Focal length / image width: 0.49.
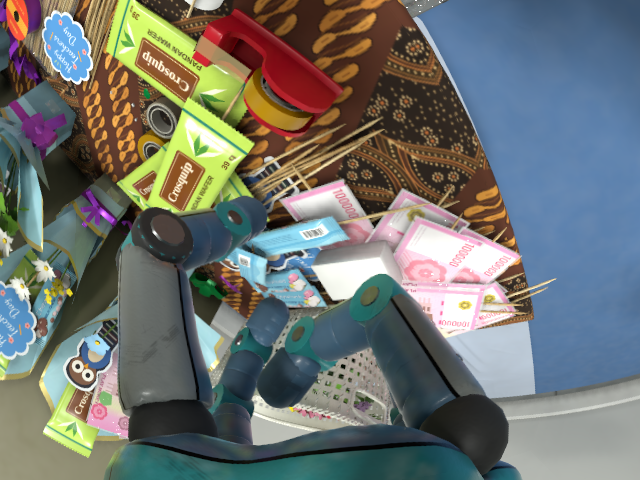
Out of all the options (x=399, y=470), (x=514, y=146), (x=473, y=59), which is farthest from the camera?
(x=514, y=146)

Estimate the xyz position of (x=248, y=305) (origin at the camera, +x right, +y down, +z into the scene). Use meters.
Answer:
(-0.119, 0.109, 0.501)

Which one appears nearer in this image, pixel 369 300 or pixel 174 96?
pixel 369 300

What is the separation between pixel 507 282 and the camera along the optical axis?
0.28 metres

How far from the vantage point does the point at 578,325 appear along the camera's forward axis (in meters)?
0.68

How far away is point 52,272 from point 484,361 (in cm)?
122.4

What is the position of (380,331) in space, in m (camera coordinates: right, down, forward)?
(0.013, 0.020, 0.066)

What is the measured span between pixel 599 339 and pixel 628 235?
50.0 cm

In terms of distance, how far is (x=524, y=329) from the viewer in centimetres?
77.1

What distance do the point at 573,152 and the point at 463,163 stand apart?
372 millimetres

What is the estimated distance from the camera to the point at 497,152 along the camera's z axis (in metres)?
0.44

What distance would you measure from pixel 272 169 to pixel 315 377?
0.688ft

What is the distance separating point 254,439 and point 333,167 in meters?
1.33

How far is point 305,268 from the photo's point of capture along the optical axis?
1.193ft

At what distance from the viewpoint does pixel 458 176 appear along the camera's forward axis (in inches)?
8.62

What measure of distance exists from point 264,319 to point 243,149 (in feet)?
0.51

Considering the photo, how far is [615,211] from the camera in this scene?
41.4 centimetres

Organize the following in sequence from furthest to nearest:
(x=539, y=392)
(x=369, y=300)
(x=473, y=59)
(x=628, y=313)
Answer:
1. (x=539, y=392)
2. (x=628, y=313)
3. (x=473, y=59)
4. (x=369, y=300)

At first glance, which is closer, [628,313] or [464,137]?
[464,137]

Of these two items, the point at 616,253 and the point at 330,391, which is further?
the point at 616,253

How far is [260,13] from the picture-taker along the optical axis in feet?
0.55

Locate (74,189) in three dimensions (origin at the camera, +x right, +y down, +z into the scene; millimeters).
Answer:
(-370, -76, 363)

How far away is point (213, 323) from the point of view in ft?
3.85
